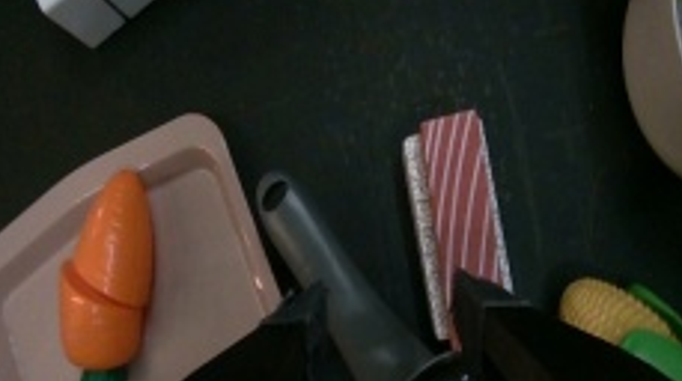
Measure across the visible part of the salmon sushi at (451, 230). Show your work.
Actual span ≈ 3.5 cm
Edges: (418, 236), (497, 222)
Span in pixels = √((497 − 418)² + (236 − 222)²) = 80 px
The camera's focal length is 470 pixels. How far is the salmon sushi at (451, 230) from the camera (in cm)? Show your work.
Depth = focal length × actual span / span in pixels = 470 × 3.5 / 80 = 20.6 cm
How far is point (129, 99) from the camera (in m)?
0.251
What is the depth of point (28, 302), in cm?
24.6
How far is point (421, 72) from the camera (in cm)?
24.0
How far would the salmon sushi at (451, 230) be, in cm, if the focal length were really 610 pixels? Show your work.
Depth = focal length × actual span / span in pixels = 610 × 3.5 / 80 = 26.7 cm
